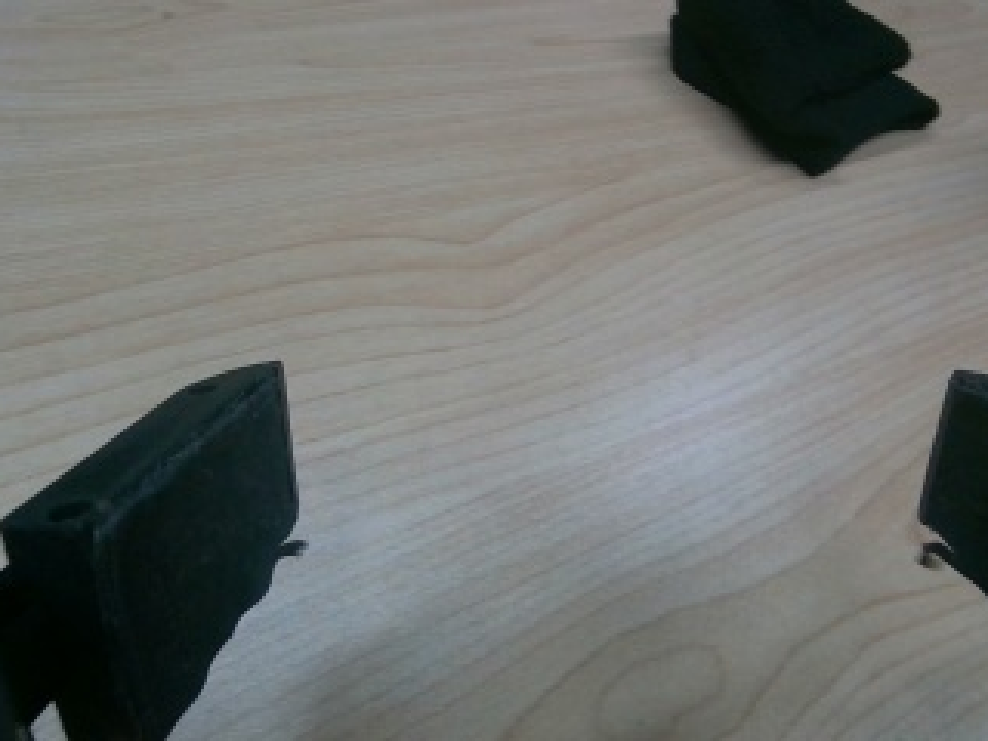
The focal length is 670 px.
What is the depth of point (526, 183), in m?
0.205
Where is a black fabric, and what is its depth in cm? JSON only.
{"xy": [795, 60], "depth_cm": 22.8}
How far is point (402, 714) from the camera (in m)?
0.108
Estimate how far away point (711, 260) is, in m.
0.192
